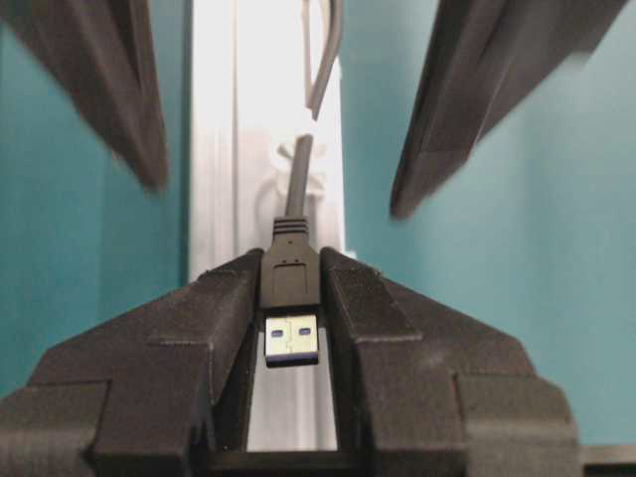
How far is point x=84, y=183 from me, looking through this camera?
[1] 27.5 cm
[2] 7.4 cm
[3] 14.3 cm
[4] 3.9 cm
1
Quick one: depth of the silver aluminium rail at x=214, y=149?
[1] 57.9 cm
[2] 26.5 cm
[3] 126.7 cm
2
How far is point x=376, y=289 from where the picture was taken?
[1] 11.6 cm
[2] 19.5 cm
1
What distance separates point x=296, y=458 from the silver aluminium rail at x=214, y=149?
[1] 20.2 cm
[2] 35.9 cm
1
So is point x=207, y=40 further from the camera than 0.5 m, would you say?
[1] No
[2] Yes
1
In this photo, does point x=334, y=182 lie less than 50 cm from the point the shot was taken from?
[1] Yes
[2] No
1
